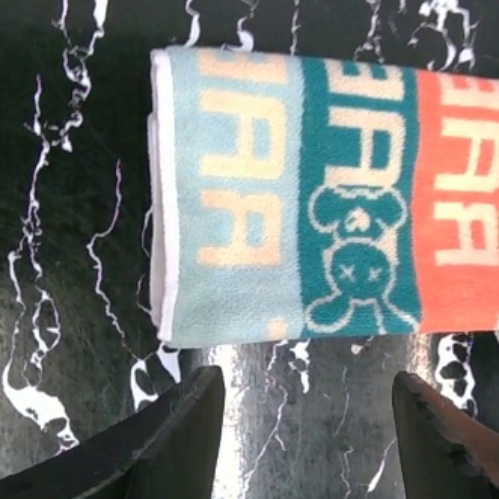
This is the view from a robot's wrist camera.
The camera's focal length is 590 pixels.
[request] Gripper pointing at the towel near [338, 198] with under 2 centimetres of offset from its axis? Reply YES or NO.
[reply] NO
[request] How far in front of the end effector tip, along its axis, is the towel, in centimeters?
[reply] Estimated 14.5 centimetres.
